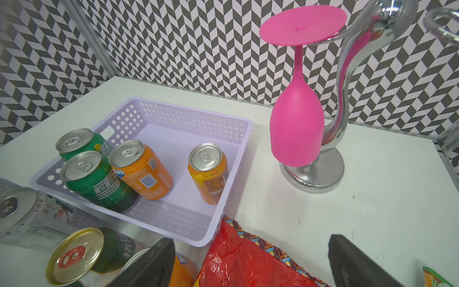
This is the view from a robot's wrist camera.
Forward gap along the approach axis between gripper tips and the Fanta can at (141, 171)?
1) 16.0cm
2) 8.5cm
1
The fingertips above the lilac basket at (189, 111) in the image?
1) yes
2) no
2
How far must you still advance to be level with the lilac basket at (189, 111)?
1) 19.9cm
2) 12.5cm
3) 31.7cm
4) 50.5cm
3
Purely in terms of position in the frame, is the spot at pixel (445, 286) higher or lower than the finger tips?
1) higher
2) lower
2
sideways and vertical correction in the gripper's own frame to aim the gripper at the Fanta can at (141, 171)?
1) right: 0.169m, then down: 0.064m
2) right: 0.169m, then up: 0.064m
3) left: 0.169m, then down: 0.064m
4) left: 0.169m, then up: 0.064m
3
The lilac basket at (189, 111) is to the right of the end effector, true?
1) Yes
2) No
2
